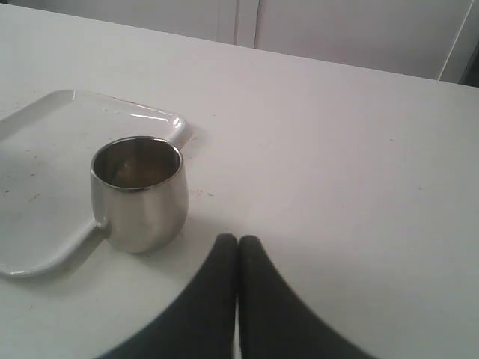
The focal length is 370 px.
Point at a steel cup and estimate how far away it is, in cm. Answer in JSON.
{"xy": [139, 194], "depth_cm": 27.5}
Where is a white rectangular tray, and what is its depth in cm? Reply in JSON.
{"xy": [44, 149], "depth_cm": 41.4}
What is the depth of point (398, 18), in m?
0.893
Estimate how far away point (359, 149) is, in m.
0.451
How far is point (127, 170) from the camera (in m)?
0.322
